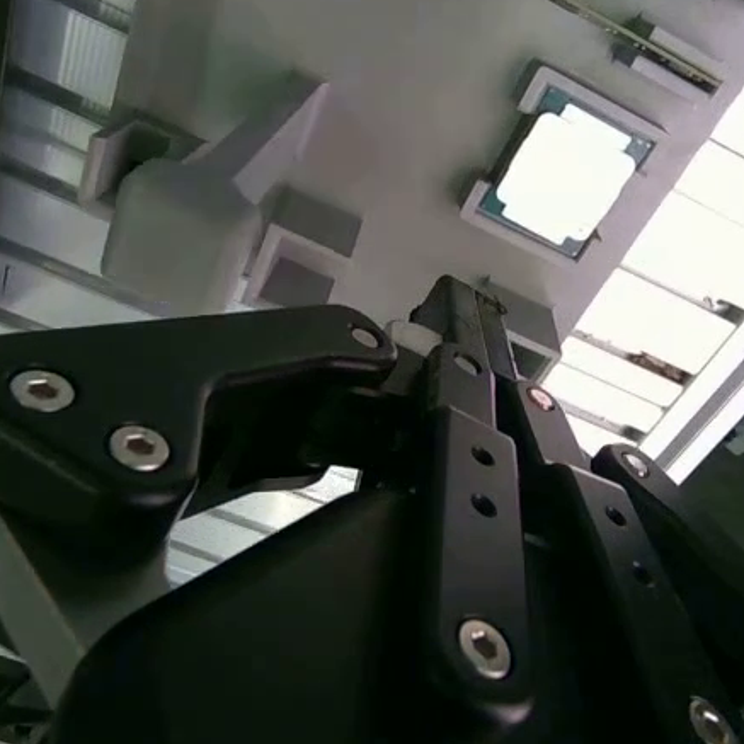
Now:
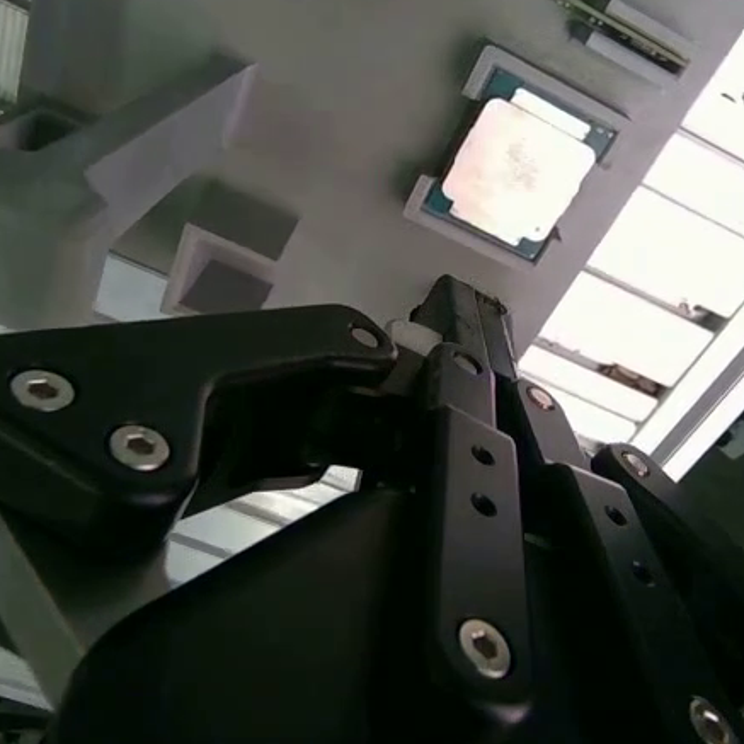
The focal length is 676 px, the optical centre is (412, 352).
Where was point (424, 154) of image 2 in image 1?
[480, 162]
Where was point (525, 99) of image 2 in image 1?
[573, 114]
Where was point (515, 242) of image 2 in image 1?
[559, 241]
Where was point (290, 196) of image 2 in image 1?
[354, 199]
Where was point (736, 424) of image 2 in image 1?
[742, 421]
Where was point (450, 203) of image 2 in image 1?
[502, 206]
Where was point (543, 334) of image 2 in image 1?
[579, 326]
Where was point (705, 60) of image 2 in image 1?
[734, 79]
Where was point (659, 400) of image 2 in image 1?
[684, 388]
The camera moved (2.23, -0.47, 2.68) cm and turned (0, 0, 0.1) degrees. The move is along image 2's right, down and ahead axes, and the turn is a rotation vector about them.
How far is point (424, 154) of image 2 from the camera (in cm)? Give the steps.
Same point in image 1: (480, 162)
Lens distortion: small
Corrected for the turn = (480, 162) rotated by (0, 0, -0.1) degrees = (480, 162)
Disparity in x = 480 - 424 = 56 px
Pixels from centre = 480 - 412 = 68 px
Depth = (focal length * move right - pixels from centre * move ahead) / disparity = (676 * 2.23 - 68 * 2.68) / 56 = (1507.48 - 182.24) / 56 = 1325.24 / 56 = 23.7 cm
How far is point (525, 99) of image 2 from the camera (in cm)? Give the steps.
Same point in image 1: (573, 114)
Lens distortion: small
Corrected for the turn = (573, 114) rotated by (0, 0, -0.1) degrees = (573, 114)
Disparity in x = 573 - 525 = 48 px
Pixels from centre = 573 - 412 = 161 px
Depth = (focal length * move right - pixels from centre * move ahead) / disparity = (676 * 2.23 - 161 * 2.68) / 48 = (1507.48 - 431.48) / 48 = 1076 / 48 = 22.4 cm
